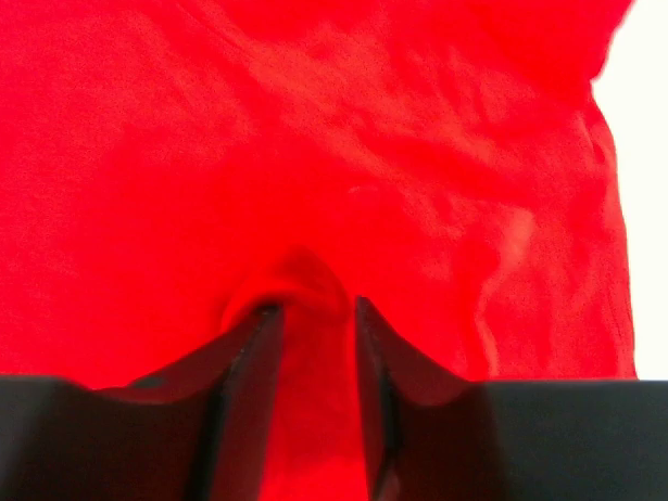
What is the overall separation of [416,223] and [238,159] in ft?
0.225

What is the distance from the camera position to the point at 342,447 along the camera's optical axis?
15.5cm

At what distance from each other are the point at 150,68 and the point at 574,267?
17.5 centimetres

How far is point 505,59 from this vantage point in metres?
0.161

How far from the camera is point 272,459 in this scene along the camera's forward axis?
15.2 centimetres

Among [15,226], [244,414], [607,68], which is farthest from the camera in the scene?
[607,68]

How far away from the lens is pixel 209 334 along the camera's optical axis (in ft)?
0.510

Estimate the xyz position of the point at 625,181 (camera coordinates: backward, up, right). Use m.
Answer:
(-0.185, 0.030, 0.128)

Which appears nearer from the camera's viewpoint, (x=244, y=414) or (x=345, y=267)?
(x=244, y=414)

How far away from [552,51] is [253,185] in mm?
122

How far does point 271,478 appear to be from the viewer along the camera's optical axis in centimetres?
15.3

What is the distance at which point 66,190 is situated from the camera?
149 mm

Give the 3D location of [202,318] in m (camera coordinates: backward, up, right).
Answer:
(-0.155, -0.025, -0.048)

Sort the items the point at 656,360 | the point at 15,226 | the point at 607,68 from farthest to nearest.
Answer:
the point at 656,360
the point at 607,68
the point at 15,226

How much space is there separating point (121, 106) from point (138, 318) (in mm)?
75

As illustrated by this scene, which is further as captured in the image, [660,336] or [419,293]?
[660,336]

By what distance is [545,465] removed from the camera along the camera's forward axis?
1.15 inches

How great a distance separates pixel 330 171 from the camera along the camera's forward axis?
0.508 feet

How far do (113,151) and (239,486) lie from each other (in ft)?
0.397

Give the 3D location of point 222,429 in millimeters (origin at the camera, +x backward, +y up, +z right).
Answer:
(-68, -29, -18)

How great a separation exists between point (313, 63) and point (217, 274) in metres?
0.085

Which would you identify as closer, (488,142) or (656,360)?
(488,142)

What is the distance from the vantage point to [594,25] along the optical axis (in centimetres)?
15.8
